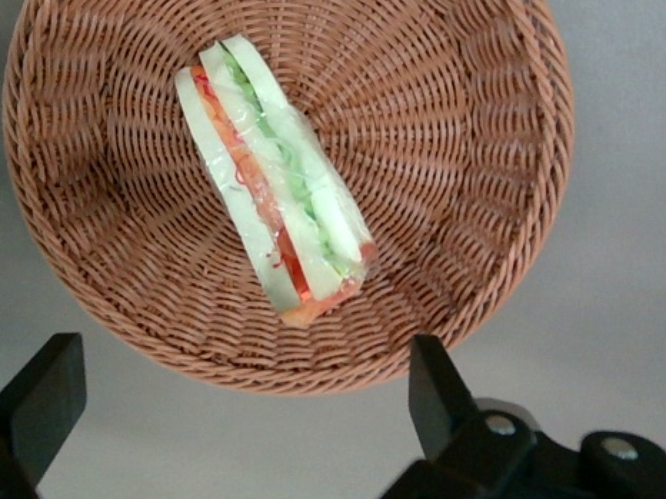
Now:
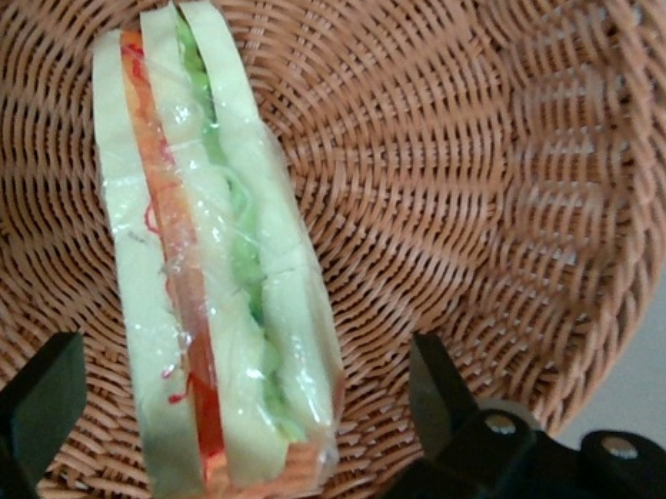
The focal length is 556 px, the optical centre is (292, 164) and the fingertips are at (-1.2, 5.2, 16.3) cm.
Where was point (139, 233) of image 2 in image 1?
[235, 186]
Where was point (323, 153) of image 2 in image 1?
[337, 115]
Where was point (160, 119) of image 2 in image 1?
[229, 118]
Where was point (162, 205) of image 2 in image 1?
[243, 168]
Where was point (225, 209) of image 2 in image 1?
[280, 162]
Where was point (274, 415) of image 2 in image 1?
[329, 260]
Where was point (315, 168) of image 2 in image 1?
[334, 126]
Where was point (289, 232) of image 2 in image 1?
[319, 166]
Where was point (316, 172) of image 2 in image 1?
[336, 128]
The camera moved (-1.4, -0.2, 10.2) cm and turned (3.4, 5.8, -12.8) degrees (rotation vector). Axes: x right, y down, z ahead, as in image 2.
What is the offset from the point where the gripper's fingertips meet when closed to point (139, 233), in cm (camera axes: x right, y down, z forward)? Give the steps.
In image 1: (235, 186)
Lens distortion: small
Corrected for the turn = (235, 186) rotated by (-3.4, -5.8, 12.8) degrees = (170, 200)
Disparity in y = 200 - 233 = -33 px
Pixels from centre = 200 - 164 = 36 px
Depth = (focal length · move down - pixels from centre · move ahead) / disparity = (556 · (-0.2) - 36 · 10.2) / (-33) = (-111.2 - 367.2) / (-33) = -478.4 / (-33) = 14.5 cm
Right of the camera = (x - centre x) · depth / focal length = (139 - 292) · 14.5 / 556 = -4.0 cm
Down from the camera = (y - centre y) · depth / focal length = (233 - 164) · 14.5 / 556 = 1.8 cm
Offset = (right, down, depth) - fingertips = (-4.0, 1.8, 14.5) - (-1.2, 5.2, 16.3) = (-2.8, -3.4, -1.8) cm
Between the fingers? no
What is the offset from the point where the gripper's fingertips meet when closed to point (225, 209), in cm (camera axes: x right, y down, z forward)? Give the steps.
In image 1: (280, 162)
Lens distortion: small
Corrected for the turn = (280, 162) rotated by (-3.4, -5.8, 12.8) degrees = (221, 186)
Disparity in y = 186 - 209 = -23 px
Pixels from centre = 186 - 164 = 22 px
Depth = (focal length · move down - pixels from centre · move ahead) / disparity = (556 · (-0.2) - 22 · 10.2) / (-23) = (-111.2 - 224.4) / (-23) = -335.6 / (-23) = 14.6 cm
Right of the camera = (x - centre x) · depth / focal length = (225 - 292) · 14.6 / 556 = -1.8 cm
Down from the camera = (y - centre y) · depth / focal length = (209 - 164) · 14.6 / 556 = 1.2 cm
Offset = (right, down, depth) - fingertips = (-1.8, 1.2, 14.6) - (-1.2, 5.2, 16.3) = (-0.6, -4.0, -1.7) cm
Between the fingers? no
